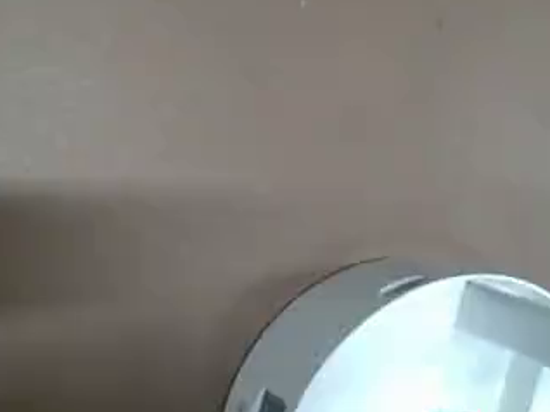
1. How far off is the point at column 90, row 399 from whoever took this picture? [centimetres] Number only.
17.2
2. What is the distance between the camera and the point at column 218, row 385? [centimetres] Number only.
18.7
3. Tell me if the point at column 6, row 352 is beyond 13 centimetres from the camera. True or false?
true
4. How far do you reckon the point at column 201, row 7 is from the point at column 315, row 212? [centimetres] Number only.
6.4
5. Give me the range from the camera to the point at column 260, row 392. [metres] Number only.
0.174
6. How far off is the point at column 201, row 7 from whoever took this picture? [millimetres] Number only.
182
